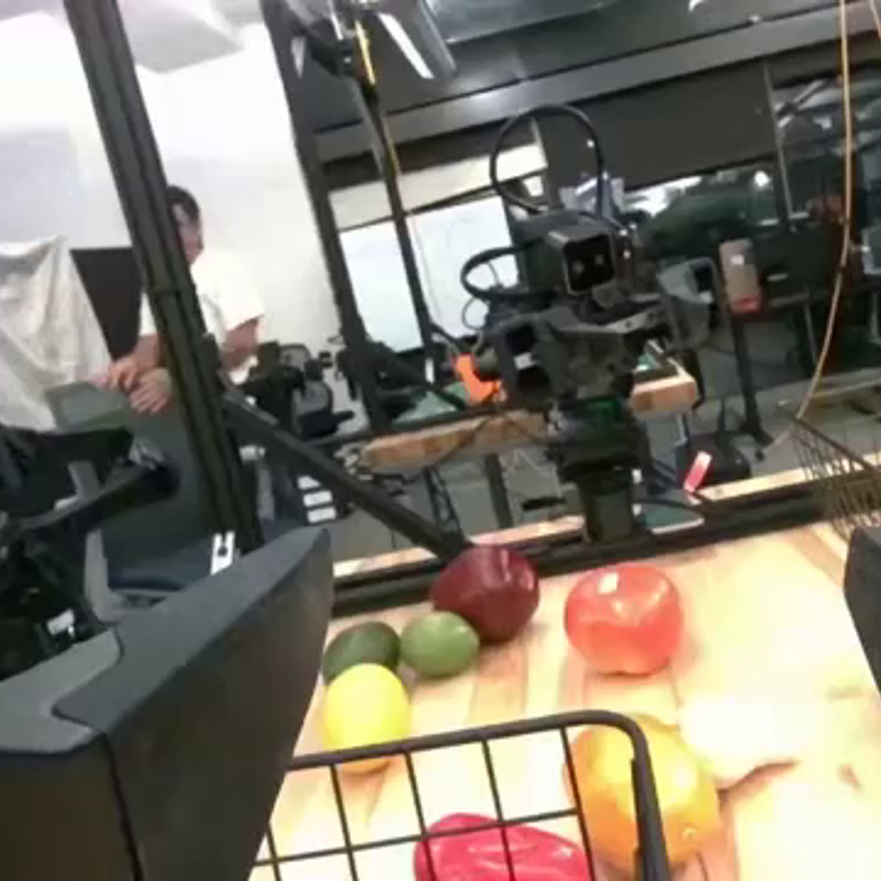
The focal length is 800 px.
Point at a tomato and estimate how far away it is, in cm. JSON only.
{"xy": [622, 603], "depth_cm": 52.7}
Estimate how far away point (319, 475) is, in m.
0.752
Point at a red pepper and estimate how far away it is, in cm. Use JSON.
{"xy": [471, 845], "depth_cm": 31.3}
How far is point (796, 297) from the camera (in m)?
3.924
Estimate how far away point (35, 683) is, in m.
0.064
